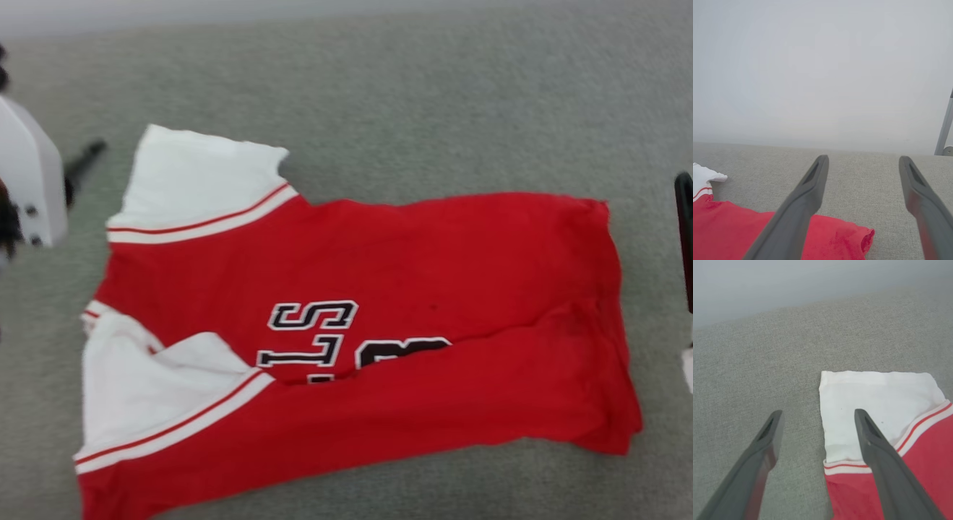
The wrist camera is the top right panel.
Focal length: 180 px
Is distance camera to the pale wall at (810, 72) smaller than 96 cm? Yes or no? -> yes
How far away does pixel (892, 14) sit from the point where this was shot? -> 41.1 cm
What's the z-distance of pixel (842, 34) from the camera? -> 46.0 cm
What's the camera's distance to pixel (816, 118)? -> 60.0 cm
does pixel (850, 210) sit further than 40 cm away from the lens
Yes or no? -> no
